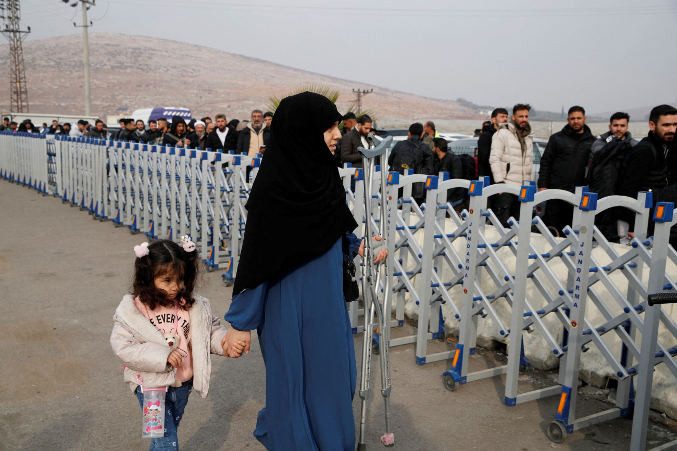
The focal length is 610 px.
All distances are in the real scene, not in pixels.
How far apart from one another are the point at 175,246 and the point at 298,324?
69 centimetres

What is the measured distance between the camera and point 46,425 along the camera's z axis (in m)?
3.77

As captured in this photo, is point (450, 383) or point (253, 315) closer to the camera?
point (253, 315)

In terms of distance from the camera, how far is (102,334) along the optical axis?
17.7 feet

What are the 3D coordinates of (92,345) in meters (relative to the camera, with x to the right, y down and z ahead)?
(-2.08, 1.02, 5.12)

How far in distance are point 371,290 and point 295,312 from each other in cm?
71

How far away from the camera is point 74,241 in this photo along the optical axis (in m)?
9.59

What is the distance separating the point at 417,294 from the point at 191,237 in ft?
13.2

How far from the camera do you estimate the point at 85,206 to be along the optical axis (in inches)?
494

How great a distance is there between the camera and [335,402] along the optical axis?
2695 millimetres

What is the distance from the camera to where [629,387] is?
410 centimetres

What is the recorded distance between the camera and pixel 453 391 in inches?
175

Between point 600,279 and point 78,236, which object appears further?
point 78,236

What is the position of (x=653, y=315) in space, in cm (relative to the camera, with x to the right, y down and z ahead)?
(180, 52, 346)

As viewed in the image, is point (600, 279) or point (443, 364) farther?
point (443, 364)

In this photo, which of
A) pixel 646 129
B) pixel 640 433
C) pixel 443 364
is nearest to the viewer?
pixel 640 433

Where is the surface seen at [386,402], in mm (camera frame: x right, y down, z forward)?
(267, 993, 3393)

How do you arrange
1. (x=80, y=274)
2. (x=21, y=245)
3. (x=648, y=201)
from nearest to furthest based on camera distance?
(x=648, y=201) < (x=80, y=274) < (x=21, y=245)

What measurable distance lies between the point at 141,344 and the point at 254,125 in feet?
28.6

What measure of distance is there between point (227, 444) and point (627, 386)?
8.68 feet

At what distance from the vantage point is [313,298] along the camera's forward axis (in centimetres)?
266

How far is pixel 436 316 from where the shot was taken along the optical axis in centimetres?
540

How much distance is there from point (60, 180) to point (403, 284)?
1121 centimetres
